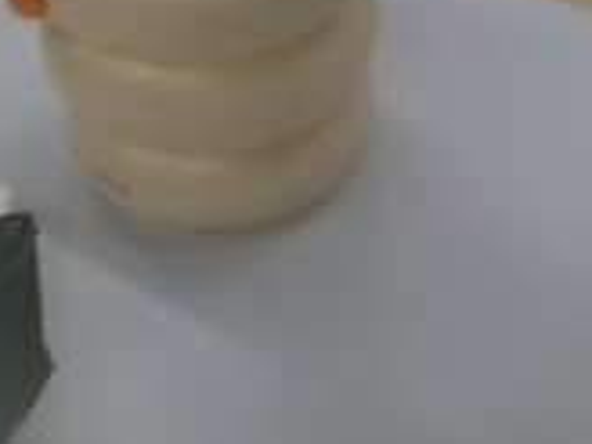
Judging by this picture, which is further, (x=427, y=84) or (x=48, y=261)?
(x=427, y=84)

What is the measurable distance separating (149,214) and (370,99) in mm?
81

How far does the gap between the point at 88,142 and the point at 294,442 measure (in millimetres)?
107

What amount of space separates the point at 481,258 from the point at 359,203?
43 millimetres

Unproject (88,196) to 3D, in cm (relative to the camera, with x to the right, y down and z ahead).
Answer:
(-7.0, -0.9, 26.0)

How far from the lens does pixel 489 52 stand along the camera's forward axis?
30.7 centimetres

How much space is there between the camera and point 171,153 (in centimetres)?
22.2

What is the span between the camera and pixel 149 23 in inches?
7.41

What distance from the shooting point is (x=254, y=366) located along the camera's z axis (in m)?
0.216

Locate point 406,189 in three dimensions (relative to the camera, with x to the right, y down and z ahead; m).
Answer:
(0.036, -0.011, 0.259)

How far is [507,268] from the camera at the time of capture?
0.777 ft

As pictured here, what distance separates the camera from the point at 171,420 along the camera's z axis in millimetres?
206

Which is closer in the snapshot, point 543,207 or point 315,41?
point 315,41

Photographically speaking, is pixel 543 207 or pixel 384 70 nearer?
pixel 543 207

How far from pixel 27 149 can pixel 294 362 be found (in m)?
0.130

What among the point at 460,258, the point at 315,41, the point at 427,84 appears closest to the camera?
the point at 315,41

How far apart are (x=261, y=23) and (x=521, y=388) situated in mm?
116

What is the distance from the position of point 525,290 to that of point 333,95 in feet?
0.260

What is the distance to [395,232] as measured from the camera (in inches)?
9.72

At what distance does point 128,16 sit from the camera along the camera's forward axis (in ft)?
0.617

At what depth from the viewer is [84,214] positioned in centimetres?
25.5

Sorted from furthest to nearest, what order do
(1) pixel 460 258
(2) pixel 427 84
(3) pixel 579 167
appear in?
(2) pixel 427 84
(3) pixel 579 167
(1) pixel 460 258

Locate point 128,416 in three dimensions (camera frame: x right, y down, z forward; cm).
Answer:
(-4.5, 5.1, 20.7)
